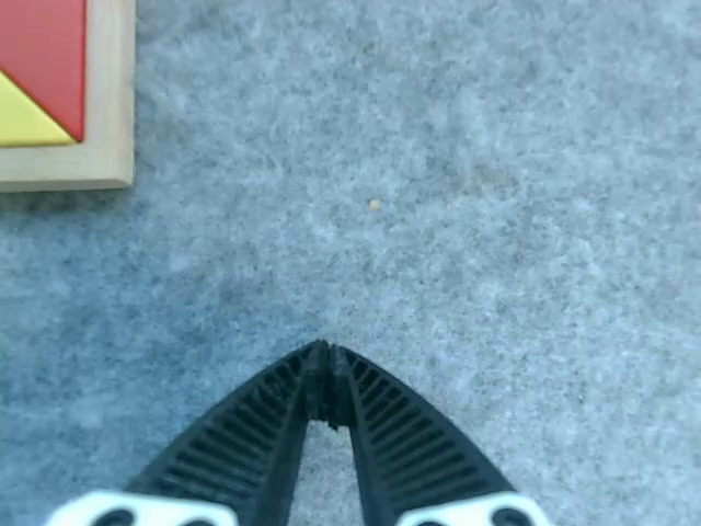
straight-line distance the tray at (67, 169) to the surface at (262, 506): 9.9 centimeters
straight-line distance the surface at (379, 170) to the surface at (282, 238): 3.4 centimeters
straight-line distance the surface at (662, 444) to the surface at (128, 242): 15.6 centimeters
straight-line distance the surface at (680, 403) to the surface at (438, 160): 9.6 centimeters
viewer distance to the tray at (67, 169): 12.7 centimeters
